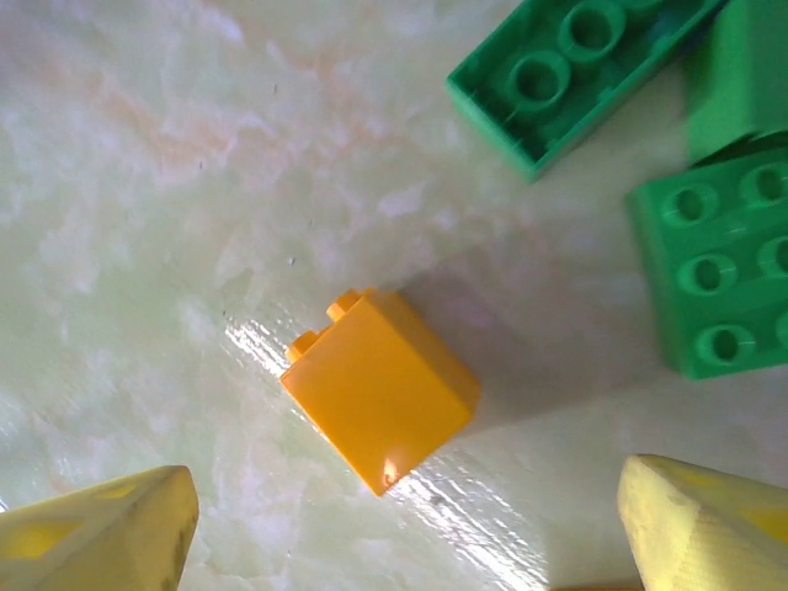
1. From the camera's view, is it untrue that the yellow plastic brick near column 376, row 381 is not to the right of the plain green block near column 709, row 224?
no
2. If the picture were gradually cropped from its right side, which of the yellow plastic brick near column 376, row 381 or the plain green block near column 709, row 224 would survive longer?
the yellow plastic brick
